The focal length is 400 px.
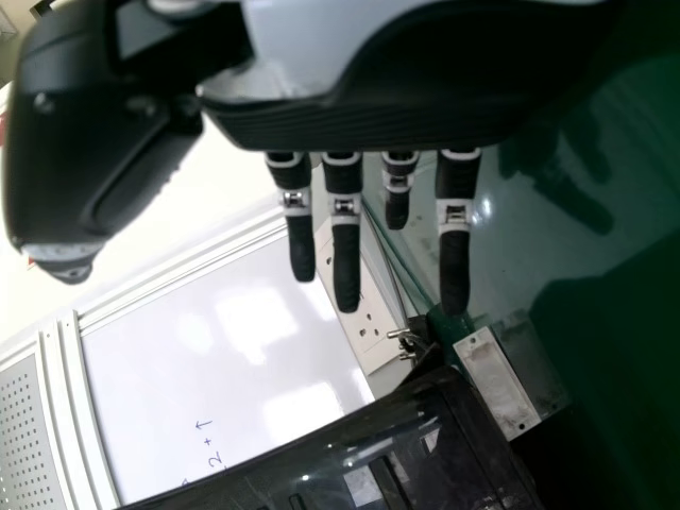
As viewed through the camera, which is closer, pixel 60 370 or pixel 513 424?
pixel 513 424

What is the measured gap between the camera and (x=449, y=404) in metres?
0.09

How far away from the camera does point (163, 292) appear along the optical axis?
251 mm

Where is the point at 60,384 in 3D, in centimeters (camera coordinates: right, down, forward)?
(-22.2, 9.7, 22.3)

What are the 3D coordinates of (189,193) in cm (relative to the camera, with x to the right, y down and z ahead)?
(-13.7, -4.2, 28.2)

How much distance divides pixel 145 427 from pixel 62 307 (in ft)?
0.40

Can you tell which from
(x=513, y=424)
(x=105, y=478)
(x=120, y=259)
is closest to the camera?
(x=513, y=424)

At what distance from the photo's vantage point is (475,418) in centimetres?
8.3

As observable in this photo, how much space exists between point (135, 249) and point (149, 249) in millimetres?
14

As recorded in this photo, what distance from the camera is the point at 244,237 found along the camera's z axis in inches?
10.05

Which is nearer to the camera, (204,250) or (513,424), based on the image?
(513,424)

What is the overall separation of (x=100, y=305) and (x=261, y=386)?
140 millimetres

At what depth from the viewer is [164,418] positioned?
218 mm

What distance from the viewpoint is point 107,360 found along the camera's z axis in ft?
0.77

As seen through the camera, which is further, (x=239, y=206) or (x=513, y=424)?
(x=239, y=206)

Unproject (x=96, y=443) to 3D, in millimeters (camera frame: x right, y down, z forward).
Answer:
(-185, 131, 211)

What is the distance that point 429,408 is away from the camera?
87 millimetres

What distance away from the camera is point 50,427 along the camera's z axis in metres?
0.21

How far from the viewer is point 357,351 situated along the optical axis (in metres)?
0.21

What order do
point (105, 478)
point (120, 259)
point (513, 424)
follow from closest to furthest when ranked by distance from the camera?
point (513, 424) → point (105, 478) → point (120, 259)

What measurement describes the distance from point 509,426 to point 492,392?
0.035 feet

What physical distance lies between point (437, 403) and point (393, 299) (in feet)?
0.41

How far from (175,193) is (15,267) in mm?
180
